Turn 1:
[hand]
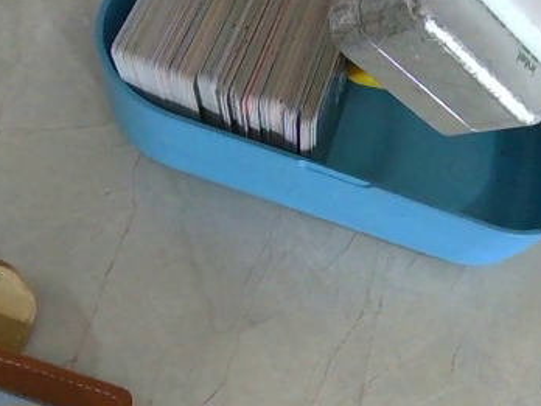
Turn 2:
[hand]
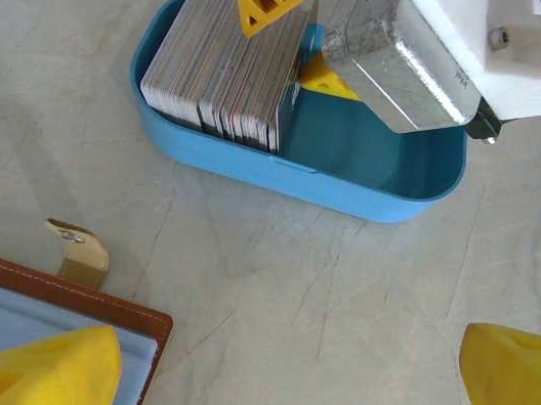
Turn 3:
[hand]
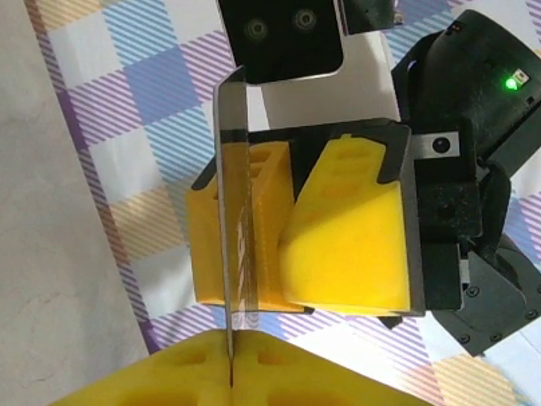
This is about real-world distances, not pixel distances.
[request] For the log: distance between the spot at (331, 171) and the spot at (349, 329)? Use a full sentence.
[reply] The 3D distance between the spot at (331, 171) and the spot at (349, 329) comes to 62.6 cm.
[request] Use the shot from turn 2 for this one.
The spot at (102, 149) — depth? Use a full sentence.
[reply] From the look of it, the spot at (102, 149) is 23.2 cm from the camera.
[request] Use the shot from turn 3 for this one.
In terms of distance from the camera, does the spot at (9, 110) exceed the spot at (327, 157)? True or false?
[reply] True
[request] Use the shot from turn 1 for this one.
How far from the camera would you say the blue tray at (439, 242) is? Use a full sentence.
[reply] Seen from the camera, the blue tray at (439, 242) lies at a depth of 22.3 cm.
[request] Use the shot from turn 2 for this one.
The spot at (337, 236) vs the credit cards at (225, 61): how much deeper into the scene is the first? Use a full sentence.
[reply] Along the optical axis, the spot at (337, 236) is offset behind the credit cards at (225, 61) by 4.0 cm.
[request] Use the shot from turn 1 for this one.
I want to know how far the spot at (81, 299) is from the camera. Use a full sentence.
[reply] The distance between the lens and the spot at (81, 299) is 21.7 cm.
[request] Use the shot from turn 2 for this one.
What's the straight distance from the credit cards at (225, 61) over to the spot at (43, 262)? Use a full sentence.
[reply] The 3D distance between the credit cards at (225, 61) and the spot at (43, 262) comes to 13.5 cm.
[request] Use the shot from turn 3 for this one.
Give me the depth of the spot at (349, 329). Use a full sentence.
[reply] From where the picture was taken, the spot at (349, 329) is about 74.6 cm away.
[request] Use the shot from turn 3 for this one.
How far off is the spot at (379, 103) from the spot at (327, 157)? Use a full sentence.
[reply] The distance separating the spot at (327, 157) and the spot at (379, 103) is roughly 4.5 cm.
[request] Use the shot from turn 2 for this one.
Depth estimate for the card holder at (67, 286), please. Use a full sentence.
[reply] The estimated depth of the card holder at (67, 286) from the camera is 19.5 cm.
